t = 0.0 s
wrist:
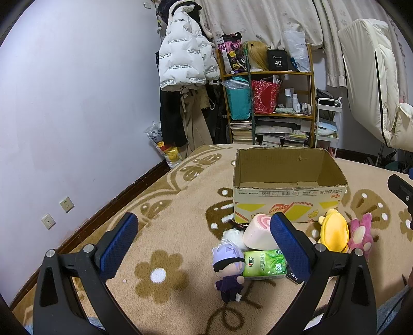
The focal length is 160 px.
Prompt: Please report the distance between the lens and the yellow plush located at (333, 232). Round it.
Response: 0.21 m.

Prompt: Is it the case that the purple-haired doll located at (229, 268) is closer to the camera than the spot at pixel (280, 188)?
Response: Yes.

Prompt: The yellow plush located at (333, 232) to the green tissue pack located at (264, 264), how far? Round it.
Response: 0.15 m.

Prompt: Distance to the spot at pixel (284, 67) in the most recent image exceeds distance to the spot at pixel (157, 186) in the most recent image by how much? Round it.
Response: 0.31 m.

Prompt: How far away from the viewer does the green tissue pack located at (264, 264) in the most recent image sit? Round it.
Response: 0.22 m.

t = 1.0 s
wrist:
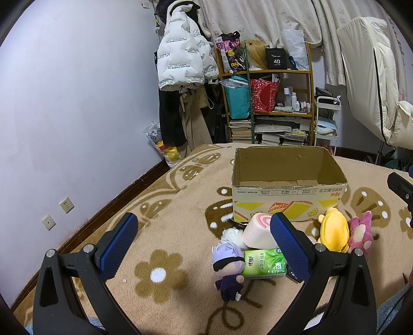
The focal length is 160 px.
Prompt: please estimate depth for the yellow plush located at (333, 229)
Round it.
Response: 0.21 m.

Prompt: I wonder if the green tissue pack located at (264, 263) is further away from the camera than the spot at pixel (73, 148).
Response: No.

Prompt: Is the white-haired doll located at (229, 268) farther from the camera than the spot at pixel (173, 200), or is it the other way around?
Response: The spot at pixel (173, 200).

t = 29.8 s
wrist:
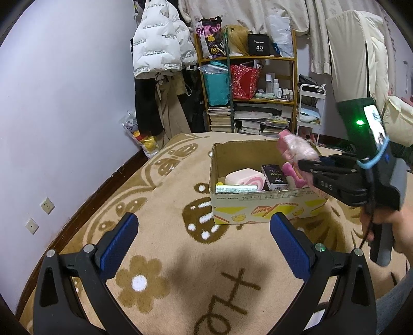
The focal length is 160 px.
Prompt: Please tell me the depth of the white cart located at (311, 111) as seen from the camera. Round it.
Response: 0.93 m.

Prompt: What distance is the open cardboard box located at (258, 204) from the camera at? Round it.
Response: 0.26 m.

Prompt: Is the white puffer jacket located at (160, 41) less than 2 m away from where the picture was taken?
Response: Yes.

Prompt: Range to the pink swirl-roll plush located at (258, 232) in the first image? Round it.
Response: 0.24 m.

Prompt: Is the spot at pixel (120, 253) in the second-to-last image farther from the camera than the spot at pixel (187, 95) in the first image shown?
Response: No.

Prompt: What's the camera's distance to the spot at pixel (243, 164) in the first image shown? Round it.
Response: 0.40 m.

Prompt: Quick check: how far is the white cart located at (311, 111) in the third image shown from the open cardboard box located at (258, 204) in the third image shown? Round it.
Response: 1.08 m.

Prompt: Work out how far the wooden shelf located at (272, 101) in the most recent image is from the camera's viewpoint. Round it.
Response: 0.98 m.

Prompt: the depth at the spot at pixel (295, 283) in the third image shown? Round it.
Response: 0.19 m.

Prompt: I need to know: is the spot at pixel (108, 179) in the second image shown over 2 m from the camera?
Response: No.

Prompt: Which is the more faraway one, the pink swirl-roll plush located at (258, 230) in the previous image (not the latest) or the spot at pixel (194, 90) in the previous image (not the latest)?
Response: The spot at pixel (194, 90) in the previous image (not the latest).

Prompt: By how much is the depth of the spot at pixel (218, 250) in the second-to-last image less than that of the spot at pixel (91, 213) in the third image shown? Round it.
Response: 0.72 m.

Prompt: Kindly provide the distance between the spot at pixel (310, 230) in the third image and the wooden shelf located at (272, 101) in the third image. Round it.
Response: 0.97 m.

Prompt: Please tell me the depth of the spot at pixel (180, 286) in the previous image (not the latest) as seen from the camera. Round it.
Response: 0.23 m.

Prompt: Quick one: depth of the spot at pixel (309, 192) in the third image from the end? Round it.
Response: 0.24 m.

